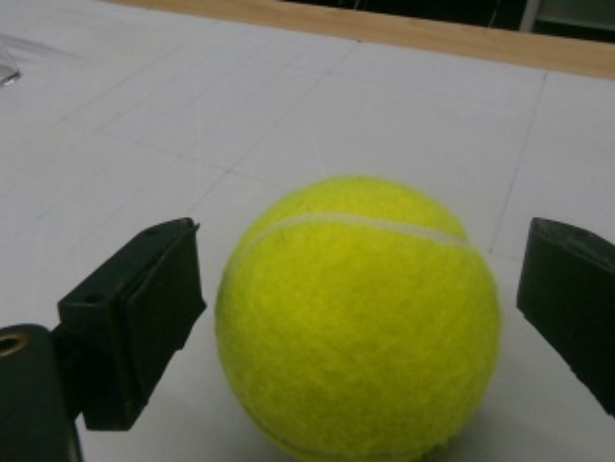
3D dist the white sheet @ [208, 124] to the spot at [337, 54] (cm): 10.4
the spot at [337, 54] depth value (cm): 27.5
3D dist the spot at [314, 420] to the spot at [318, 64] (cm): 23.9
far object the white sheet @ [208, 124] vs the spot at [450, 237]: white sheet @ [208, 124]
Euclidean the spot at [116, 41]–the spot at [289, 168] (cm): 21.4
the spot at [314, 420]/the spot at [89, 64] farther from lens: spot at [89, 64]
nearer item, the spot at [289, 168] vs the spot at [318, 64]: spot at [289, 168]
